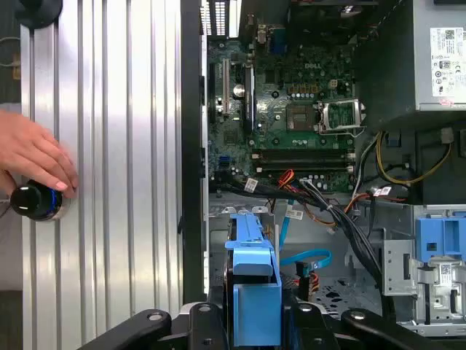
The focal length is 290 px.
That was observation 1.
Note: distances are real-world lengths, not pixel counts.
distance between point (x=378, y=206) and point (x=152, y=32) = 440 millimetres
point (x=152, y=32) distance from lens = 476 millimetres
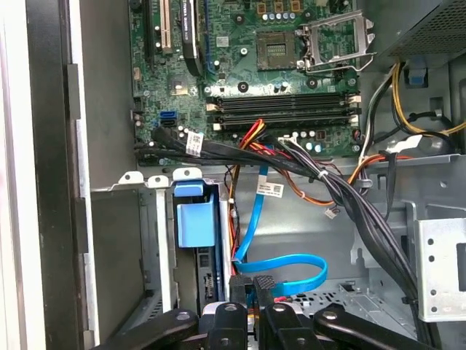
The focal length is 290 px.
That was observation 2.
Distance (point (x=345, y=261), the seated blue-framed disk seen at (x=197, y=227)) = 227 millimetres
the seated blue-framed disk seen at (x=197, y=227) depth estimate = 174 millimetres
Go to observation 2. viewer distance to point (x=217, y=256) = 183 millimetres
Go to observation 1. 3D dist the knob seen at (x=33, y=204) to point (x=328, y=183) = 445 millimetres
